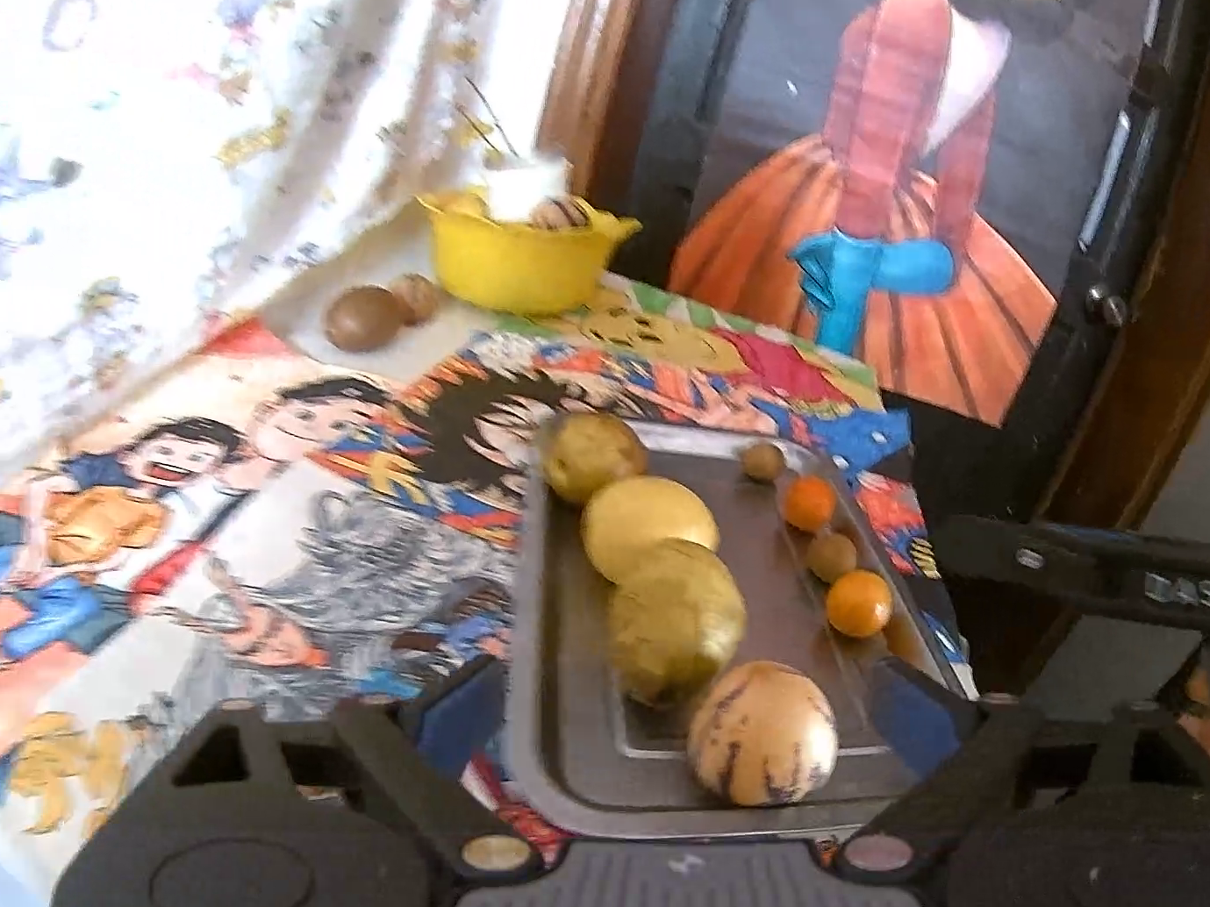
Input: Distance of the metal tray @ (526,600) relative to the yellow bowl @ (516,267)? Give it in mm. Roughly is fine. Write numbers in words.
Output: Three hundred sixty-eight millimetres
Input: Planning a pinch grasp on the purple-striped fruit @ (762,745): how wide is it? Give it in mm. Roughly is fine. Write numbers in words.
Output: Fifty-two millimetres
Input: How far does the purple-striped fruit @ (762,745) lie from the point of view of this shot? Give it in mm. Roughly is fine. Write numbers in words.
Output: Two hundred two millimetres
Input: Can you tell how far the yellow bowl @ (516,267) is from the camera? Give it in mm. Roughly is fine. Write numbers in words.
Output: Five hundred twenty-eight millimetres
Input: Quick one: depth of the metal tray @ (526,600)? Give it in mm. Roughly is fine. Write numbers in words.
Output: Two hundred seventy millimetres
